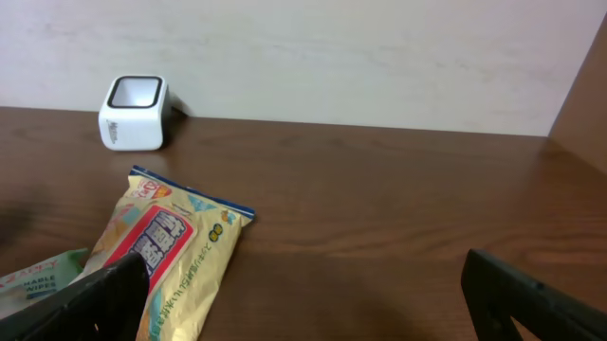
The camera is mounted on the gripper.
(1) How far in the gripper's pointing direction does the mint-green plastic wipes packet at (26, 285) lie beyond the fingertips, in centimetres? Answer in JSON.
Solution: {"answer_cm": 10}
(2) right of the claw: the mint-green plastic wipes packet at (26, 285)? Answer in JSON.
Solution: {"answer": false}
